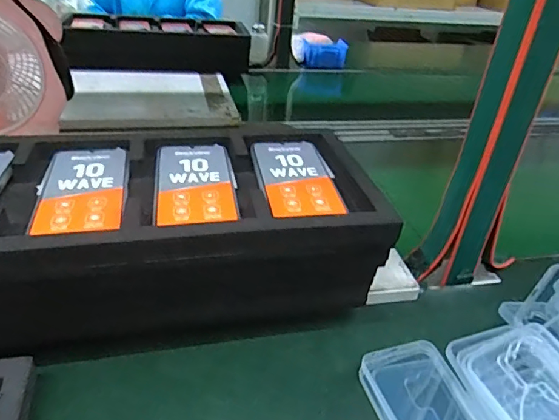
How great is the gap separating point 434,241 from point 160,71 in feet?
2.938

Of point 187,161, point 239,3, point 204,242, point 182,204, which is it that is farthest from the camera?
point 239,3

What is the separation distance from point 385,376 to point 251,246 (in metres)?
0.188

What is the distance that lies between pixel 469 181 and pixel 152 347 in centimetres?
38.2

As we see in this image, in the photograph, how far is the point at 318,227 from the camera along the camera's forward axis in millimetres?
414

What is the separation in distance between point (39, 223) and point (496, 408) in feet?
1.428

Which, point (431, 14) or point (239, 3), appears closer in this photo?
point (431, 14)

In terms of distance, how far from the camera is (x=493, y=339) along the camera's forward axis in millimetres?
448

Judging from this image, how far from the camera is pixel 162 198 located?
1.483 feet

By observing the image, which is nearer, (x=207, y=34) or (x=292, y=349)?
(x=292, y=349)

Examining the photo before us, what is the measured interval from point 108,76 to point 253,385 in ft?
3.068

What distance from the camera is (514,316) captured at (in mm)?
490

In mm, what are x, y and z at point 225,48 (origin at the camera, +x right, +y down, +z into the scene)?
(-143, -425, 1216)

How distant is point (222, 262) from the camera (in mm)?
420

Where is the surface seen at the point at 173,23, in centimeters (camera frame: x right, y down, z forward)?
(-28.7, -50.6, 125.5)

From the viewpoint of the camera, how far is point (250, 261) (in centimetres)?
42.8

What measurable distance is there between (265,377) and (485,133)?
332mm

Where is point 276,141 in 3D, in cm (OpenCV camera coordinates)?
(-0.3, -8.5, 57.3)

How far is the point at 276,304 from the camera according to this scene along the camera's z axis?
1.589 feet

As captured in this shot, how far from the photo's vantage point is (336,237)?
42.0 cm

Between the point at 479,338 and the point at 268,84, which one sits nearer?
the point at 479,338

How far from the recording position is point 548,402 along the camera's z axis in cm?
41.4

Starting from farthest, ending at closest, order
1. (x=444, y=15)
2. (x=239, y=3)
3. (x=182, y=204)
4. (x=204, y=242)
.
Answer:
(x=239, y=3) → (x=444, y=15) → (x=182, y=204) → (x=204, y=242)
